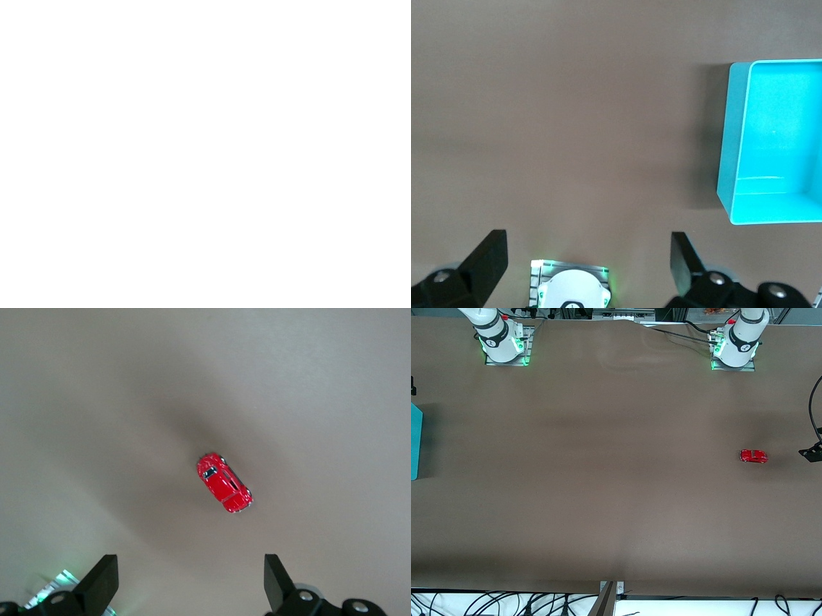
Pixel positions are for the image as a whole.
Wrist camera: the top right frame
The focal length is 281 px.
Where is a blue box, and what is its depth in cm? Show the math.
Location: (730, 150)
Edge pixels: (777, 60), (777, 222)
Span in the image = 222 - 60 = 162 px
True span ~ 32.8 cm
Distance from the camera = focal length * true span / span in the image = 281 * 32.8 / 162 = 56.9 cm
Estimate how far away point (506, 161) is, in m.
0.622
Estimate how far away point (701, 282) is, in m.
0.103
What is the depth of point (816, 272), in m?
0.731
